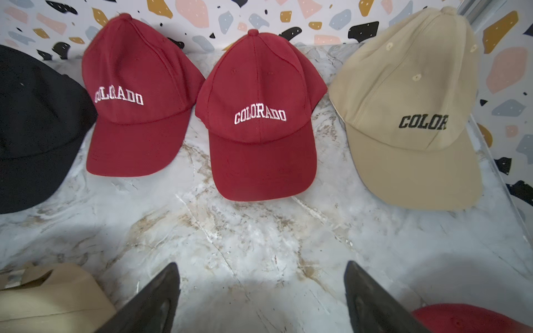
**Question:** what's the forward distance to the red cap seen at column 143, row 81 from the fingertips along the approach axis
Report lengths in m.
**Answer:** ~0.239 m

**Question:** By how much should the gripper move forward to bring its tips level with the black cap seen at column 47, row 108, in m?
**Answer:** ~0.226 m

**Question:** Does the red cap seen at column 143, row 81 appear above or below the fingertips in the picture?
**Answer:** above

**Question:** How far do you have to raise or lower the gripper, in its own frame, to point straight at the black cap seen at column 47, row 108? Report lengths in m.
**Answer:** up 0.034 m

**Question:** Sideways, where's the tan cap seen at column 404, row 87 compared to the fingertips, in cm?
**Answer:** right 18.5 cm

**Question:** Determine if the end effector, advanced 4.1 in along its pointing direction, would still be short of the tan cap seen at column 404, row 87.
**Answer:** yes

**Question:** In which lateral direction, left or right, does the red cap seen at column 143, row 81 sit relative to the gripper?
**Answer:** left

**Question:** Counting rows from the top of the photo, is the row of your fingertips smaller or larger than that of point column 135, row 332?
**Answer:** smaller

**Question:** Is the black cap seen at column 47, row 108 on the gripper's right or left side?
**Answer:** left

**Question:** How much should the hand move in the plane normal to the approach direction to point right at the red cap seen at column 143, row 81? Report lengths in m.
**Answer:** left 0.182 m / up 0.069 m

